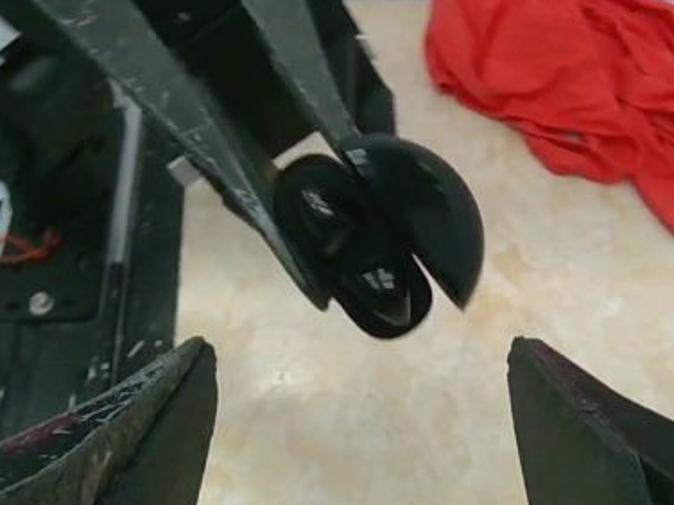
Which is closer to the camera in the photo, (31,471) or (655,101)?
(31,471)

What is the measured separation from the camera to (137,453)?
9.9 centimetres

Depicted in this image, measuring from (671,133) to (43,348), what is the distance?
50.9 cm

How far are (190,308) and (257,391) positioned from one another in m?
0.08

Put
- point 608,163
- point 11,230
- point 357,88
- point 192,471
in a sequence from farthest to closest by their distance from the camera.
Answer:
point 608,163, point 11,230, point 357,88, point 192,471

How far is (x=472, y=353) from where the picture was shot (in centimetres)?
47.4

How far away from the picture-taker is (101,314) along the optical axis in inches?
19.15

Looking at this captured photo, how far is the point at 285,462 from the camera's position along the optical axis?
16.92 inches

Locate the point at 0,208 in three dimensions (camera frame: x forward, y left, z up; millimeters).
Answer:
(537, 249, 33)

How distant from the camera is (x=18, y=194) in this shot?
491mm

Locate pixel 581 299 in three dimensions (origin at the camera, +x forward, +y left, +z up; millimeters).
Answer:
(500, -178, -34)

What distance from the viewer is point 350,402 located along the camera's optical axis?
0.45 m

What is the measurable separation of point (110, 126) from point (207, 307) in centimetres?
18.0

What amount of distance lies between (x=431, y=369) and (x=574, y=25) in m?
0.32

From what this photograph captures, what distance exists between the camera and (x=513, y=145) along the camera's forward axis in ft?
1.93

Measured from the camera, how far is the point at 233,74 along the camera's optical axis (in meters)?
0.22

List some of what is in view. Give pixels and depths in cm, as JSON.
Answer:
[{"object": "case", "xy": [391, 255], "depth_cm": 16.1}]

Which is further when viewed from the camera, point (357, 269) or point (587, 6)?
point (587, 6)
